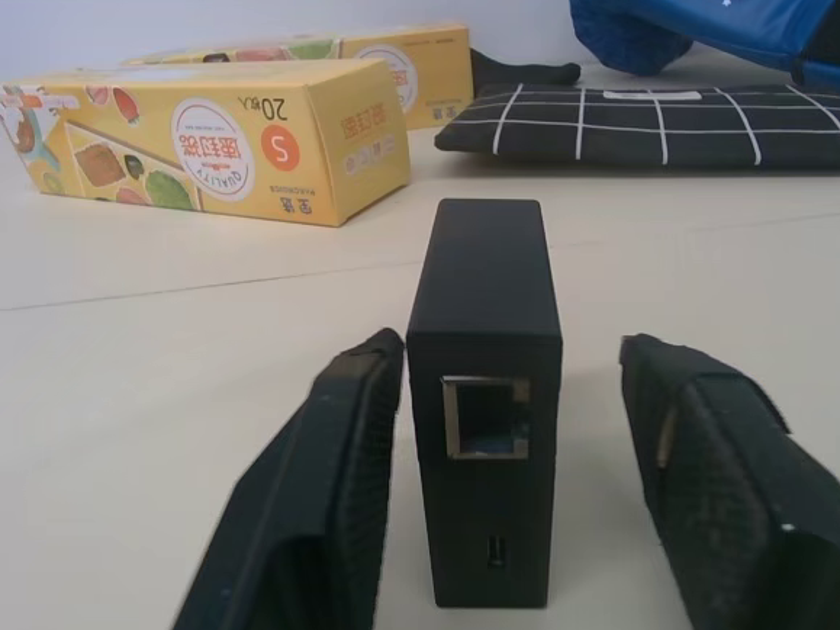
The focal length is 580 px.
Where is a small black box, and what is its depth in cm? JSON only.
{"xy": [485, 330], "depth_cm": 8.0}
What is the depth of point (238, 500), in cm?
6.4
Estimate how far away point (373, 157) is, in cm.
27.5
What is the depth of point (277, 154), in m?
0.255
